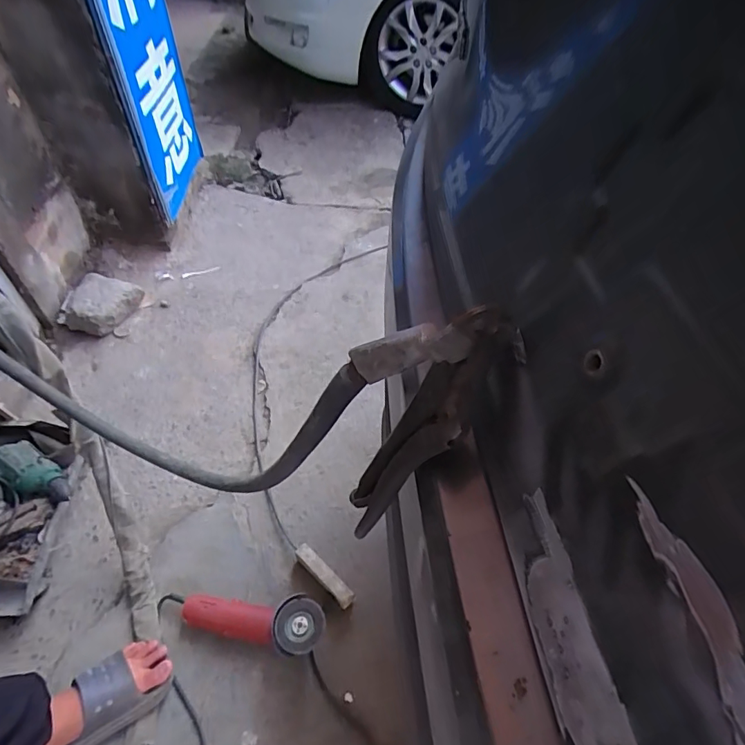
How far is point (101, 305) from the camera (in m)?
1.41
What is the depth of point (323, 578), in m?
1.00
